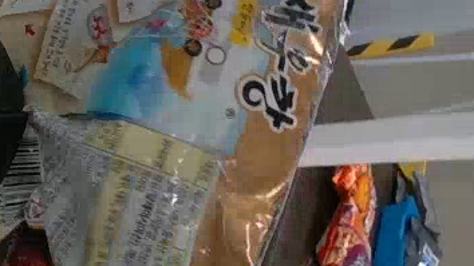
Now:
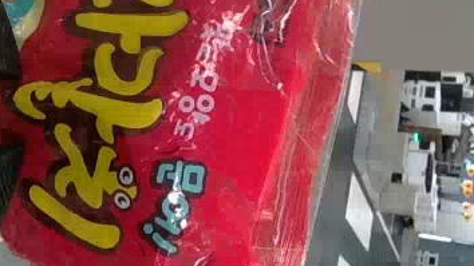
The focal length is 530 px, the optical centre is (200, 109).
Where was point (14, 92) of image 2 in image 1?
moved
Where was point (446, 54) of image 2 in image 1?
out of view
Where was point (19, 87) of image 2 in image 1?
moved
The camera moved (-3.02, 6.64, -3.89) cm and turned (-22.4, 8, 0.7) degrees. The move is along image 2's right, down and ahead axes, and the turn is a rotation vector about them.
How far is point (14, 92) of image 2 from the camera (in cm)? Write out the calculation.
Match in image 1: it moved, so can't triangulate
Depth by eye: about 15.9 cm
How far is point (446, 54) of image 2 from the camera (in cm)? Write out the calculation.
Match in image 1: out of view, so can't triangulate
Depth by eye: about 201.8 cm
